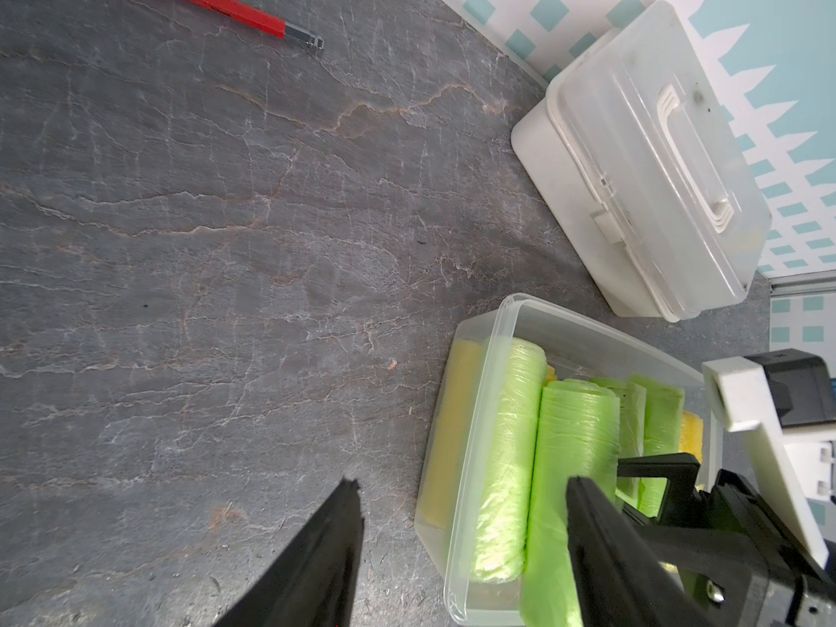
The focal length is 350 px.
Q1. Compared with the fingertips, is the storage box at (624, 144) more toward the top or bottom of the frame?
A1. The storage box at (624, 144) is closer to the top edge than the fingertips.

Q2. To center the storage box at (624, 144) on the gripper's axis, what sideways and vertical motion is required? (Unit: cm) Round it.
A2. It's 14cm right and 7cm up in the gripper's frame.

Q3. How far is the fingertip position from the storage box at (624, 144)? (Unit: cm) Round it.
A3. 30cm in a straight line.

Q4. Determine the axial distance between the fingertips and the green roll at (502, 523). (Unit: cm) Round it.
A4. 7cm ahead.

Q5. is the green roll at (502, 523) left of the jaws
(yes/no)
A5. no

